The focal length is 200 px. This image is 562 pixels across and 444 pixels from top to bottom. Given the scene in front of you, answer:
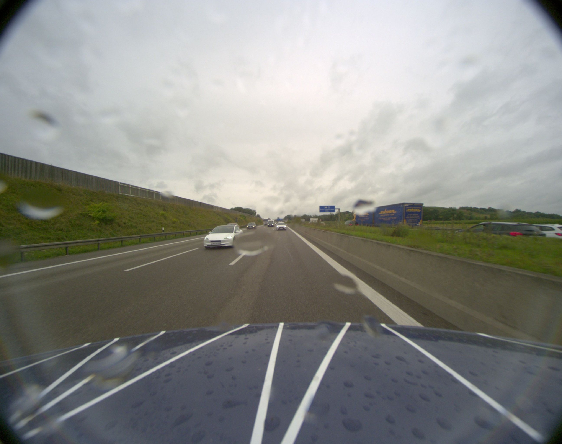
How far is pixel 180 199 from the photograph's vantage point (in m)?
48.8

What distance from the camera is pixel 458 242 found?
4903 mm

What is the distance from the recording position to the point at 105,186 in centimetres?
2822

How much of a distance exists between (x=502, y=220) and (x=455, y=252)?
105 metres

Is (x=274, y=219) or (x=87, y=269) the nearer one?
(x=87, y=269)

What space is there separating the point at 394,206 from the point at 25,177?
41.6 metres

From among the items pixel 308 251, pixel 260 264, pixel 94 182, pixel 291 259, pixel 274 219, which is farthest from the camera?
pixel 274 219

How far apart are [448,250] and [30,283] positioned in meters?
12.1

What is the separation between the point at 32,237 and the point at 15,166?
11.7 m

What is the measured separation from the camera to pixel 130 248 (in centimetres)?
1500

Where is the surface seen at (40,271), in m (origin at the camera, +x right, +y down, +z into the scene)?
(-9.65, 1.87, 7.88)

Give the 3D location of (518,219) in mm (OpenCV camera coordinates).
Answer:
(85033, -1749, 70898)

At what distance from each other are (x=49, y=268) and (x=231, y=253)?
737 cm

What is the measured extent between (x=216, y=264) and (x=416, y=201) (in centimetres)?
2529

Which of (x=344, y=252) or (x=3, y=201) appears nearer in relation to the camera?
(x=344, y=252)

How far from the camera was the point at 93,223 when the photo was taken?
1898cm

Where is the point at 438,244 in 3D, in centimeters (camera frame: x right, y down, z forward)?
(424, 54, 533)

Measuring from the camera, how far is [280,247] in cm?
1272

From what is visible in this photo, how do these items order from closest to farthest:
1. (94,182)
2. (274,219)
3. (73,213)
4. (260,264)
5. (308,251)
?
1. (260,264)
2. (308,251)
3. (73,213)
4. (94,182)
5. (274,219)

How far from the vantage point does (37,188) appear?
18678mm

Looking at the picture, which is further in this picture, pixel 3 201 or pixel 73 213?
pixel 73 213

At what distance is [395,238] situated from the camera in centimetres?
727

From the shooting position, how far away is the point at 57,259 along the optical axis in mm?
10822
